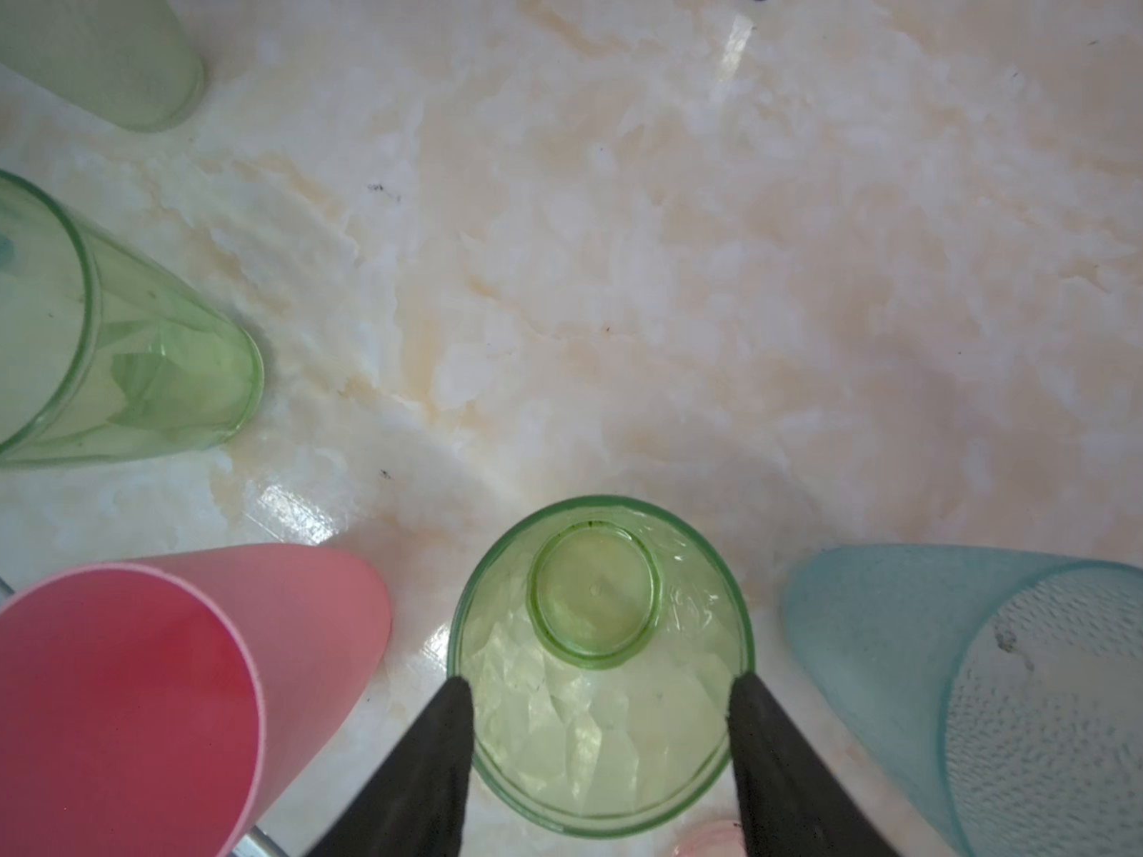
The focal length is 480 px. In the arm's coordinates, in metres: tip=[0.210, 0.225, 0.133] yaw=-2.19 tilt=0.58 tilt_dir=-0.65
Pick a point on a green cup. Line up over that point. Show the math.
Green cup: at (93, 391)
Where the gripper would land: (587, 584)
Offset right in the image ≈ -0.144 m
Offset up in the image ≈ 0.068 m
Image right, in the arm's axes = (cos(yaw), sin(yaw)) = (cos(-2.19), sin(-2.19)) = (-0.580, -0.814)
Image up, in the arm's axes = (-sin(yaw), cos(yaw)) = (0.814, -0.580)
Move = offset right * image right + offset up * image up = -0.144 * (-0.580, -0.814) + 0.068 * (0.814, -0.580) = (0.139, 0.078) m
New position = tip + move = (0.210, 0.225) + (0.139, 0.078) = (0.349, 0.303) m
Length of the move = sqrt(0.139^2 + 0.078^2) = 0.159 m
Lined up already (within 0.02 m)? 0.159 >= 0.02, so no
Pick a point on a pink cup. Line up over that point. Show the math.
Pink cup: at (155, 685)
Where the gripper would land: (587, 584)
Offset right in the image ≈ -0.145 m
Offset up in the image ≈ -0.020 m
Image right, in the arm's axes = (cos(yaw), sin(yaw)) = (cos(-2.19), sin(-2.19)) = (-0.580, -0.814)
Image up, in the arm's axes = (-sin(yaw), cos(yaw)) = (0.814, -0.580)
Move = offset right * image right + offset up * image up = -0.145 * (-0.580, -0.814) + (-0.020) * (0.814, -0.580) = (0.068, 0.130) m
New position = tip + move = (0.210, 0.225) + (0.068, 0.130) = (0.278, 0.355) m
Length of the move = sqrt(0.068^2 + 0.130^2) = 0.147 m
Lined up already (within 0.02 m)? 0.147 >= 0.02, so no
